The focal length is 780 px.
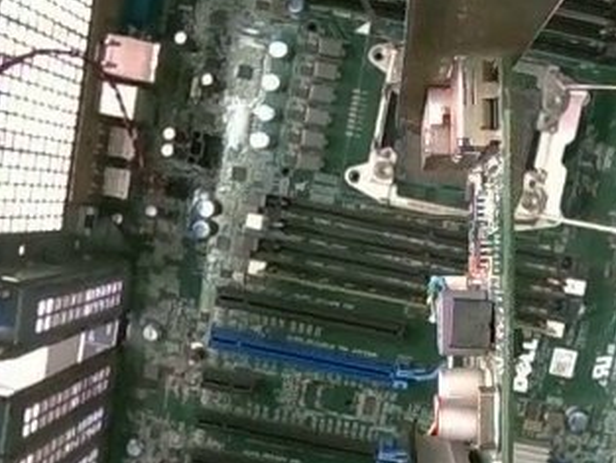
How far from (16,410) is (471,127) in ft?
0.730

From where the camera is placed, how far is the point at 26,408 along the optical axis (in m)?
0.293

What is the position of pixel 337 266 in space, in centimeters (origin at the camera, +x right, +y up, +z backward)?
(1.4, -1.7, -36.7)

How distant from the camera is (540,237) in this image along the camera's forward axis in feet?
1.167

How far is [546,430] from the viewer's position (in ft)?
1.173

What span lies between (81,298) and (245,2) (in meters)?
0.152

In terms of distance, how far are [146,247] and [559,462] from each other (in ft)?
0.738

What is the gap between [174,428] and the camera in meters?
0.384

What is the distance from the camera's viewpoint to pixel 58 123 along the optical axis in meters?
0.329

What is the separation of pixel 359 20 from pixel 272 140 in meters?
0.067

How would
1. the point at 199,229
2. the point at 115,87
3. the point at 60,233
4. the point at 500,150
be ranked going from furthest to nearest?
1. the point at 199,229
2. the point at 60,233
3. the point at 115,87
4. the point at 500,150

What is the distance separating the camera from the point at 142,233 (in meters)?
0.382

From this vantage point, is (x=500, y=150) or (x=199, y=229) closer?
(x=500, y=150)

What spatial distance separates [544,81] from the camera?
351 millimetres

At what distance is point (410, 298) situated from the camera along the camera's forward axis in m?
0.362

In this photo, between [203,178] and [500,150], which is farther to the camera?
[203,178]

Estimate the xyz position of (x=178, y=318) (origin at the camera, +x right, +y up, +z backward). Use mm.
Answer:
(-62, -42, -381)
